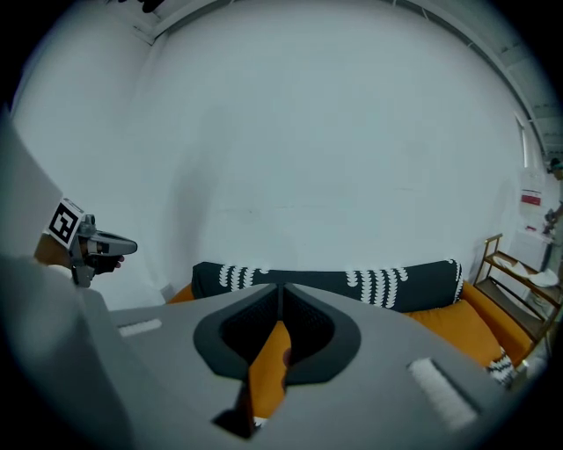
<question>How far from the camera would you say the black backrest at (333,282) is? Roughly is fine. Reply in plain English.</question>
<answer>About 20 in.</answer>
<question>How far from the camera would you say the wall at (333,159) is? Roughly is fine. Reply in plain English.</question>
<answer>About 18 in.</answer>
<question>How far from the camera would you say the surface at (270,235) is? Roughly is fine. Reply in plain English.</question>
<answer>About 22 in.</answer>
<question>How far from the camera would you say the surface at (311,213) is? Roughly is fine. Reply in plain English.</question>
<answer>About 20 in.</answer>
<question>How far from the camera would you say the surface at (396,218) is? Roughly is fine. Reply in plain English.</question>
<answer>About 18 in.</answer>
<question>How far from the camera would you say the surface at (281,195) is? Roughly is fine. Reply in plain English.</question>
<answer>About 21 in.</answer>
